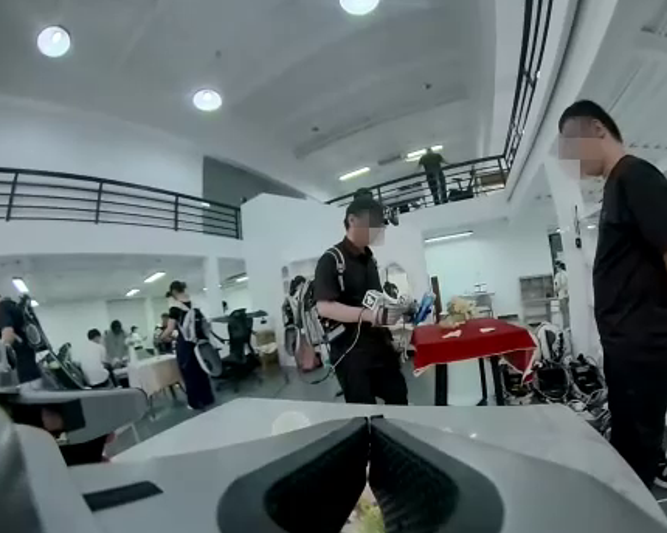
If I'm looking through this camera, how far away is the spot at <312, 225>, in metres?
4.203 metres.
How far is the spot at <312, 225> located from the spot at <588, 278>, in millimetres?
Close to 3981 millimetres.
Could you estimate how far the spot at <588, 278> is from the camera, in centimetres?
That's 145.0 centimetres.
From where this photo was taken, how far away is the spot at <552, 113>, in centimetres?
143.6 centimetres, roughly.
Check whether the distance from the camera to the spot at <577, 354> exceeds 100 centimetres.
Yes.
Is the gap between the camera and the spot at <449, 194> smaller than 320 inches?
Yes.
